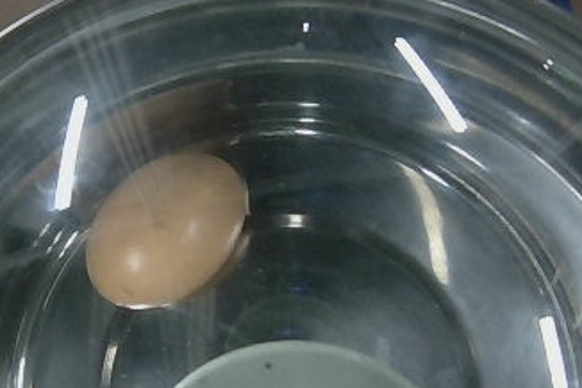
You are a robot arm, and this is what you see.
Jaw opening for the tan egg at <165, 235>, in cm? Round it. 6 cm.
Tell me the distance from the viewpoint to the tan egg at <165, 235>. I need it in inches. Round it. 10 in.
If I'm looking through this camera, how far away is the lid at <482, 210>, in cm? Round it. 24 cm.
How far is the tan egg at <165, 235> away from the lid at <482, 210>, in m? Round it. 0.10 m.
